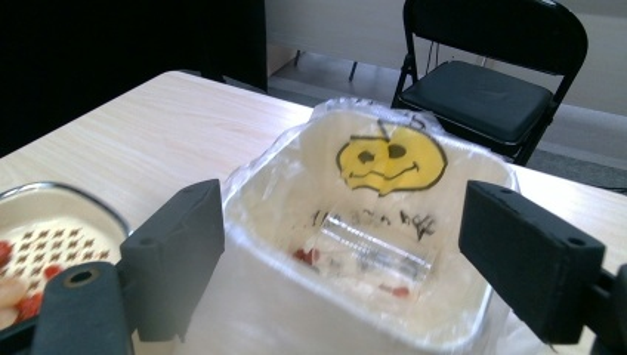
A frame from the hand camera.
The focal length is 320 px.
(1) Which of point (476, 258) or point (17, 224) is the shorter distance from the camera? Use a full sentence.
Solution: Of the two, point (476, 258) and point (17, 224), the one nearest the camera is point (476, 258).
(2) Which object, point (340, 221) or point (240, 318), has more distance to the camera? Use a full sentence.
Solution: Given point (340, 221) and point (240, 318), the farther one from the lens is point (340, 221).
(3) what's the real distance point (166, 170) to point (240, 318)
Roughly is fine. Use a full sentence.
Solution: As the crow flies, point (166, 170) to point (240, 318) is 25 cm.
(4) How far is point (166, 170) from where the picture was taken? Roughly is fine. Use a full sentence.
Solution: Point (166, 170) is at a depth of 45 cm.
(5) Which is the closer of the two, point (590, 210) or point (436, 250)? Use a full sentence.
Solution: Out of point (590, 210) and point (436, 250), closest to the camera is point (436, 250).
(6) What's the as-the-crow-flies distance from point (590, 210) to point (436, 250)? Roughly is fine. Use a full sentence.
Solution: Taking depth into account, point (590, 210) and point (436, 250) are 24 cm apart.
